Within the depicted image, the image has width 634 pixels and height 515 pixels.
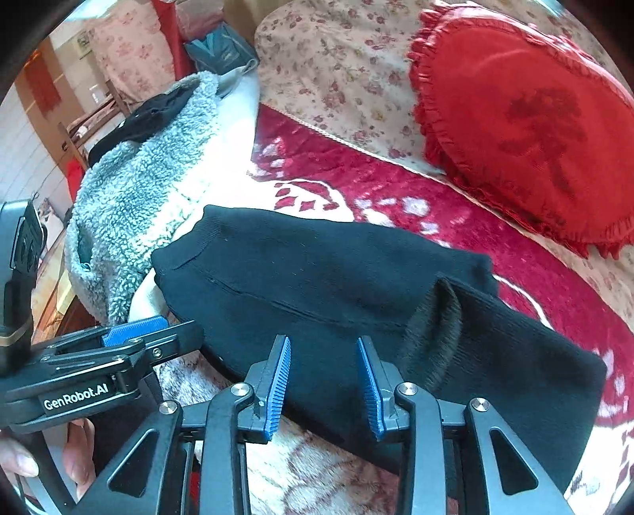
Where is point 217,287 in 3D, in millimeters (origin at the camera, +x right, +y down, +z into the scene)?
(-88, 5, 200)

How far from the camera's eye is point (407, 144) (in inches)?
14.53

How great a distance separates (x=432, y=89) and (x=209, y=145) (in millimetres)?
321

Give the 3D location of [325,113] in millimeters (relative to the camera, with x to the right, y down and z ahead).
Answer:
(15, -351, 427)

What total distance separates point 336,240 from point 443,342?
109 mm

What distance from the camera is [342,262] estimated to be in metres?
0.175

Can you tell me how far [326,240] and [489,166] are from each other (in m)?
0.239

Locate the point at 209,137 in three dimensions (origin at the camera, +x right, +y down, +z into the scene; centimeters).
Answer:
(-16.5, -21.7, 29.7)

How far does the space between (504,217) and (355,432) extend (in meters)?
0.298

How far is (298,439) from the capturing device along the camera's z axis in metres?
0.143

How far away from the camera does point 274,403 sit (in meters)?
0.078

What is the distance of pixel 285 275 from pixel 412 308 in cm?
9.6

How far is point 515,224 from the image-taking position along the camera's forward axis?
0.745ft

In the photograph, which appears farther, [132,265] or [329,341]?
[132,265]

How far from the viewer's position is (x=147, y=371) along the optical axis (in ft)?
0.330

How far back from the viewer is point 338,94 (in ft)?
1.303

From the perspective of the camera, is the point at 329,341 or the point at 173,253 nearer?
the point at 329,341

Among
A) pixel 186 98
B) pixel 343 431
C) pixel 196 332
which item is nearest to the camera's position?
pixel 343 431

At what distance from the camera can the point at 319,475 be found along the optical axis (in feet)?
0.417

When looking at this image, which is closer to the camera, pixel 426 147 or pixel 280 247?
pixel 280 247

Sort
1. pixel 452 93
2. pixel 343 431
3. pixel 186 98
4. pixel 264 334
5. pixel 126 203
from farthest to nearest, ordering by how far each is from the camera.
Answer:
1. pixel 186 98
2. pixel 126 203
3. pixel 452 93
4. pixel 264 334
5. pixel 343 431

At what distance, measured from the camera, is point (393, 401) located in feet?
0.242

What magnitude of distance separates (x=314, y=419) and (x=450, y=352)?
3.43 inches
